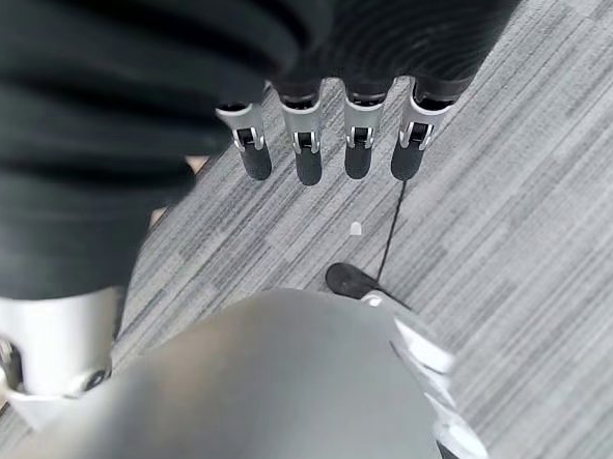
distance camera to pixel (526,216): 61.5 centimetres.
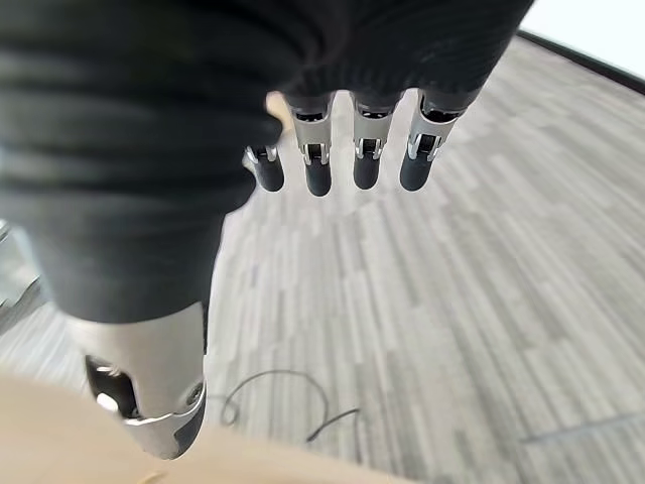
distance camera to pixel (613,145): 82.1 centimetres.
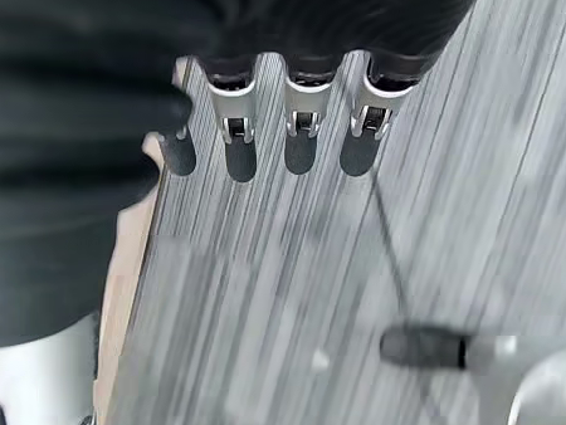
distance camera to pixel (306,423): 60.9 centimetres.
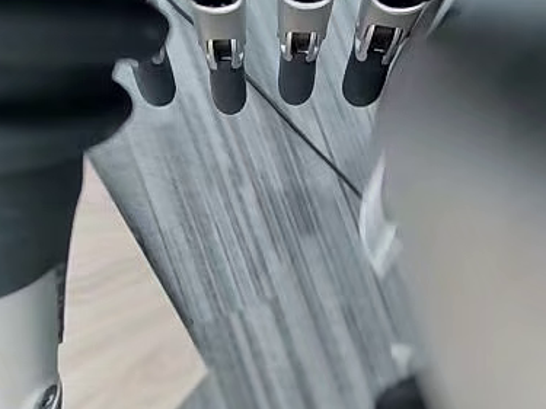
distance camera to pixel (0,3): 4.4 centimetres.
